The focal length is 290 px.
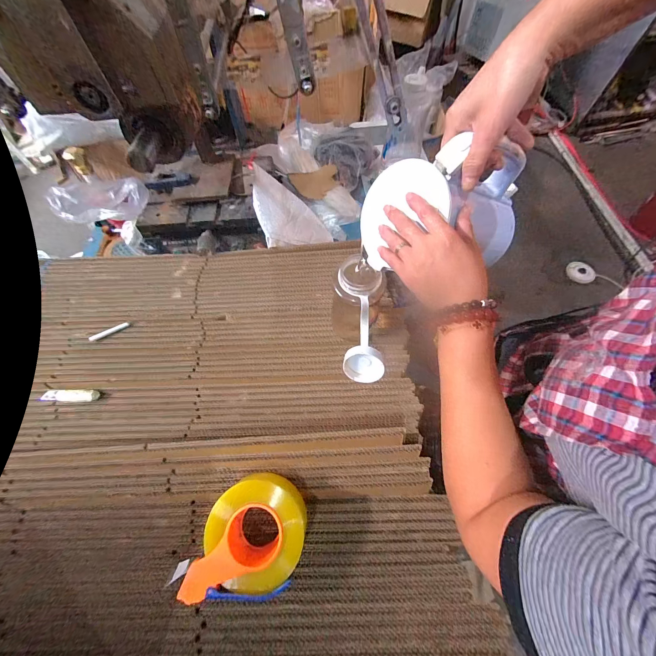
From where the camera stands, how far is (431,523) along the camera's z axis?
1.501 feet

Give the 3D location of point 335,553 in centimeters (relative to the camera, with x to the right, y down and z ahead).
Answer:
(1.1, 34.7, 44.0)

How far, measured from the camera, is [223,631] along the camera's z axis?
16.02 inches

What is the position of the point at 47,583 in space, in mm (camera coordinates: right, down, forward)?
(-431, 392, 438)

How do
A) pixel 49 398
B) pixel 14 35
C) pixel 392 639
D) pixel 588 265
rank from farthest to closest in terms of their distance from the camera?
pixel 588 265 → pixel 49 398 → pixel 392 639 → pixel 14 35

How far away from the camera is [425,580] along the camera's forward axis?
42.4 cm

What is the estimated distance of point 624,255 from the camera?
5.198 ft

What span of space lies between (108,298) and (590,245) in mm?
2274

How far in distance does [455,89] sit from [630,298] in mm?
2156

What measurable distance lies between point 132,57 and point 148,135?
0.15 meters

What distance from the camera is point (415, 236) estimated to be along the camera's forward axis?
31.9 centimetres

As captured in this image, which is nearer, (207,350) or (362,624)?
(362,624)

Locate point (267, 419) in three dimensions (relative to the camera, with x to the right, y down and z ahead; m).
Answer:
(-0.115, 0.174, 0.542)

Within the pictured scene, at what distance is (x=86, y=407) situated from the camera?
0.56 metres

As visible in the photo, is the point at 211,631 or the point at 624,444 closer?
the point at 624,444

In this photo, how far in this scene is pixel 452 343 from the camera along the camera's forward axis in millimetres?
297

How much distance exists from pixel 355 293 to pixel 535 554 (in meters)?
0.33

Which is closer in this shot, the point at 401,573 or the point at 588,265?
the point at 401,573

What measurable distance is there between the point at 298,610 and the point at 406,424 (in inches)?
12.56

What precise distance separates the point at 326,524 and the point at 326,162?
3.237 feet

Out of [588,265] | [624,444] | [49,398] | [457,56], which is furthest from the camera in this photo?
[457,56]

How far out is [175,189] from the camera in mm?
710

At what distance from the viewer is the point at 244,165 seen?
779mm
